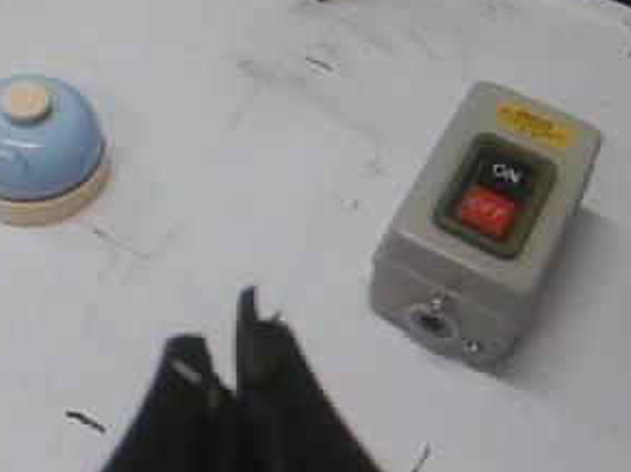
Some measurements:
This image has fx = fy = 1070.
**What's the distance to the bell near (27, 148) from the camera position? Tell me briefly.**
It's about 40.4 centimetres away.

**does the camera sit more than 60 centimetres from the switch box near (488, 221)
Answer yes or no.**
No

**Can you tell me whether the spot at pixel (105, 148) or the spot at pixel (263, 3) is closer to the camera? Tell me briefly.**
That would be the spot at pixel (105, 148).

